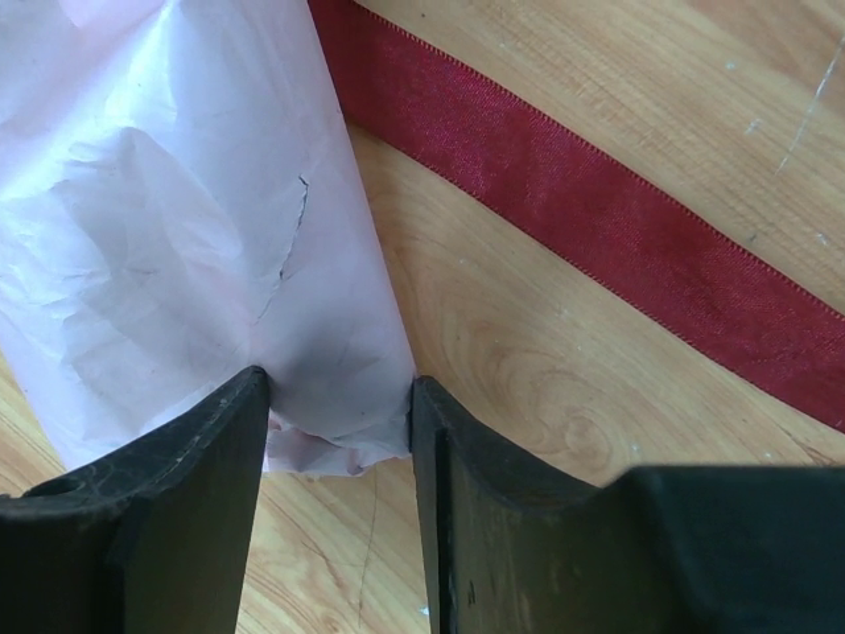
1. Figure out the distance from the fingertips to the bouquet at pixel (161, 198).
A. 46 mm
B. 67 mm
B
